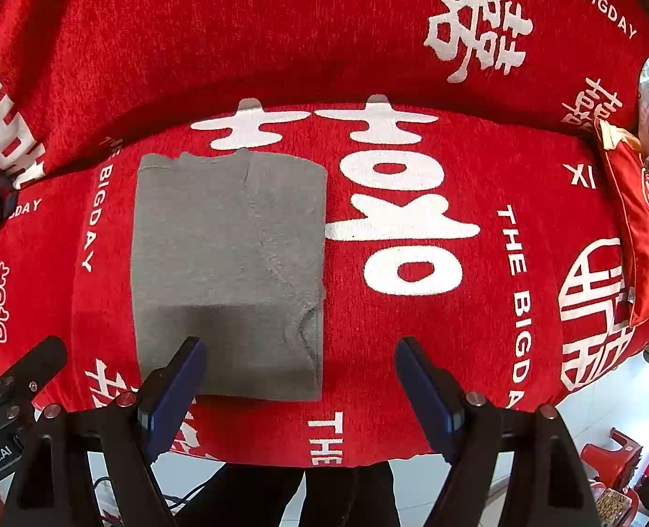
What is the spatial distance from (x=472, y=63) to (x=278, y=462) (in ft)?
1.961

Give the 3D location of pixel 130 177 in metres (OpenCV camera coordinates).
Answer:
(-0.306, -0.138, 0.365)

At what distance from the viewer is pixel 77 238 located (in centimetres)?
35.9

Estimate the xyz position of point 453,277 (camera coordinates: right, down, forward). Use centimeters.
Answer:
(15.8, 1.7, 32.5)

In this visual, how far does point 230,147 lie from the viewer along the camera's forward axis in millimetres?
371

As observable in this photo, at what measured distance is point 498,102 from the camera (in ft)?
1.175

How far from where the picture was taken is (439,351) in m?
0.308

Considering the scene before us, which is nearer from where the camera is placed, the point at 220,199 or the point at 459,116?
the point at 220,199

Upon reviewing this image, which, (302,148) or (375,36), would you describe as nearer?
(375,36)

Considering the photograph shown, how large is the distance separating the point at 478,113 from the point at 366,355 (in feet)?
1.417

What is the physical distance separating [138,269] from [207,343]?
11.6 cm

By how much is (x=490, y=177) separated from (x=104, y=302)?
595 millimetres

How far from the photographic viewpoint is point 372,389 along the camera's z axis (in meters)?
0.299

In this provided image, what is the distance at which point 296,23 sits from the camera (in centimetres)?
24.7

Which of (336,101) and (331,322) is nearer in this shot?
(331,322)

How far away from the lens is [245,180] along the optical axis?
1.003ft

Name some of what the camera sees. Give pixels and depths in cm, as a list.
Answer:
- red blanket (377, 328): 31.0 cm
- folded grey garment (228, 269): 27.6 cm

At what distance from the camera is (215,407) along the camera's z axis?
11.48 inches
